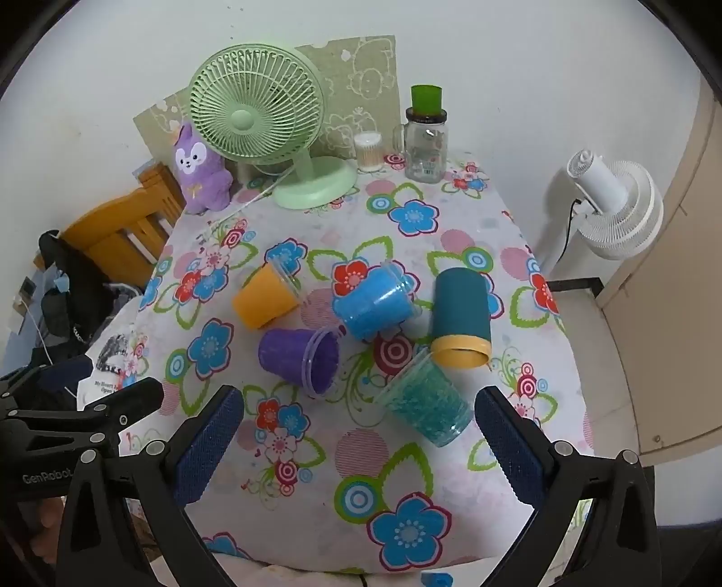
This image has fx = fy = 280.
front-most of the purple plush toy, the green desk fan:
the green desk fan
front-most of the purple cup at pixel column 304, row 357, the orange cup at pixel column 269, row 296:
the purple cup
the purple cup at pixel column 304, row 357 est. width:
5.9cm
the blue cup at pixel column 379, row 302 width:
7.9cm
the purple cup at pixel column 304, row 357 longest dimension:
9.0cm
